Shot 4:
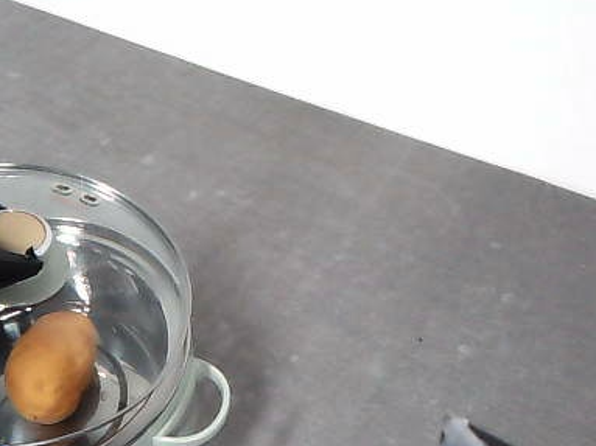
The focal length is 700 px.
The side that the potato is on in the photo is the left.
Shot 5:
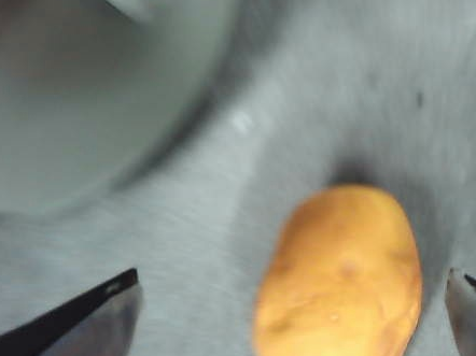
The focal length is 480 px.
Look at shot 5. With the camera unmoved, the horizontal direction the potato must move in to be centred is left.
